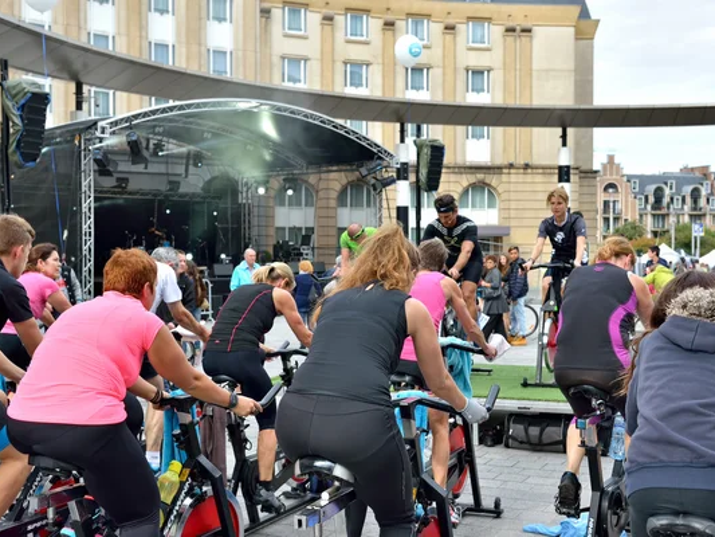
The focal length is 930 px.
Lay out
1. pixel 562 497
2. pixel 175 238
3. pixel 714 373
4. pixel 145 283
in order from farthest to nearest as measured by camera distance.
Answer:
1. pixel 175 238
2. pixel 562 497
3. pixel 145 283
4. pixel 714 373

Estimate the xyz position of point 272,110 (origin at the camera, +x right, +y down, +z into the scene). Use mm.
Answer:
(-2092, -3901, 23096)

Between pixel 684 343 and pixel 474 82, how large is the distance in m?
47.5

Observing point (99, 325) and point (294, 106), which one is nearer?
point (99, 325)

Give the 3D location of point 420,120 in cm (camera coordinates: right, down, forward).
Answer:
(172, -404, 2543)

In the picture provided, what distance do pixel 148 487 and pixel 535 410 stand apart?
517 centimetres

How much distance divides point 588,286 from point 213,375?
2601 mm

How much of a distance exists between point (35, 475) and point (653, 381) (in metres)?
3.30

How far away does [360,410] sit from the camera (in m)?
3.83

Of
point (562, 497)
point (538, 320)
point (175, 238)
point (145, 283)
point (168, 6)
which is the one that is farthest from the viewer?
point (168, 6)

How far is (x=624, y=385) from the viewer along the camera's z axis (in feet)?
16.9

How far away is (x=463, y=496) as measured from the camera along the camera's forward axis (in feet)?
23.1

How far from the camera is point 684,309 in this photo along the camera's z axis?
12.6 ft

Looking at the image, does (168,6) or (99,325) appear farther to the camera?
(168,6)

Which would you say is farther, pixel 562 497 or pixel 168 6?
pixel 168 6

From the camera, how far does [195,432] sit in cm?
494

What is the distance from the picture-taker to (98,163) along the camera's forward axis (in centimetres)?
2226

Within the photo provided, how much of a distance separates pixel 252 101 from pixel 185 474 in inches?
688

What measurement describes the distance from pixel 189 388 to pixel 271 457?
7.32ft

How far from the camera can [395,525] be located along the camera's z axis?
4060mm

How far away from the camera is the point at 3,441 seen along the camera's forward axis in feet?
16.1

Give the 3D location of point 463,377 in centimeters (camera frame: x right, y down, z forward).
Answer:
(84, 87, 741)

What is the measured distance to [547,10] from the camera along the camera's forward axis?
4944cm
